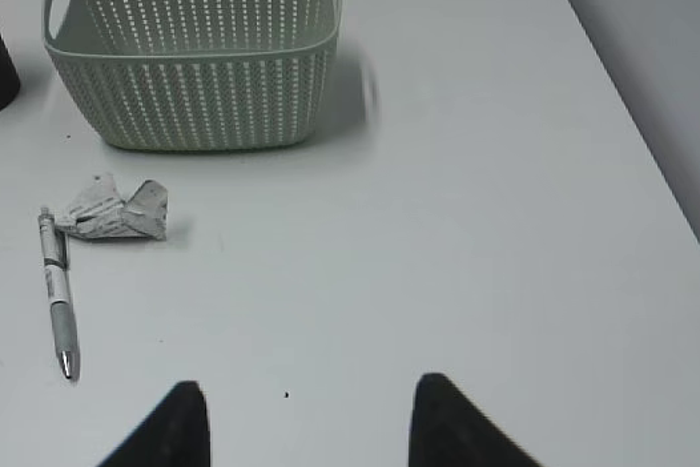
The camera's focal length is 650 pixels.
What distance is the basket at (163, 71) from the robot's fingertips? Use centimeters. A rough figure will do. 37 cm
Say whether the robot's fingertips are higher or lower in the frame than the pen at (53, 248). lower
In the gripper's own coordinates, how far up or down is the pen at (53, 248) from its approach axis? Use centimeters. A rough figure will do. down by 8 cm
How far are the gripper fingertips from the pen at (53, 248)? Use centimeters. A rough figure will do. 37 cm
